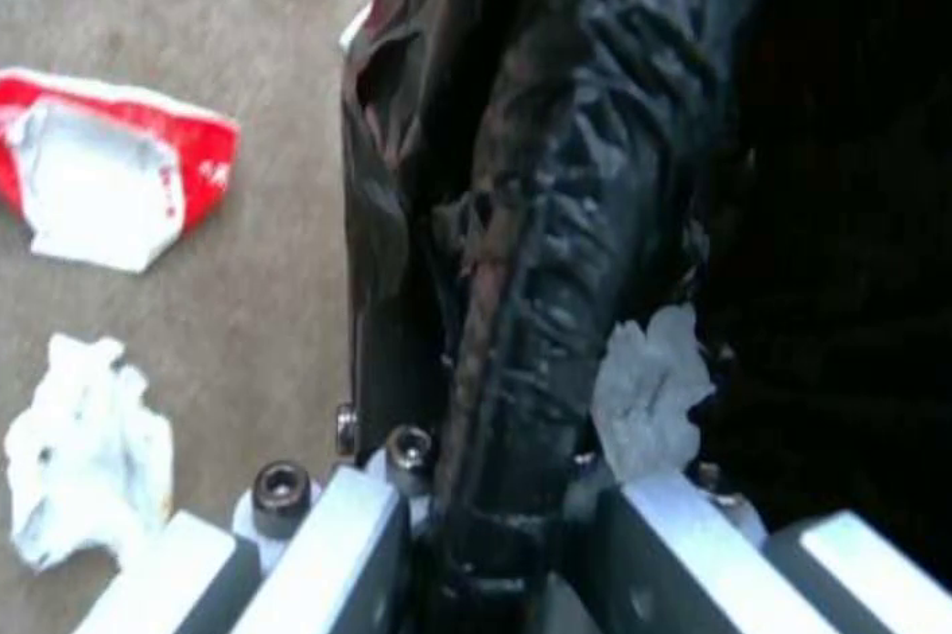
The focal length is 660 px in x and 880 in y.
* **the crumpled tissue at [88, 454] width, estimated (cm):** 9
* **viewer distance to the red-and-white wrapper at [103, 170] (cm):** 41
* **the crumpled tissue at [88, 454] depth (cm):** 37
